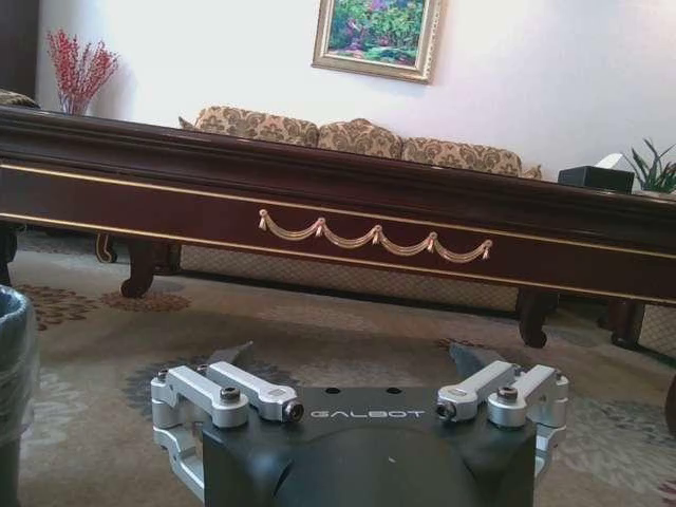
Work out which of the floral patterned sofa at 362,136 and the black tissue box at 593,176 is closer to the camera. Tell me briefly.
The black tissue box.
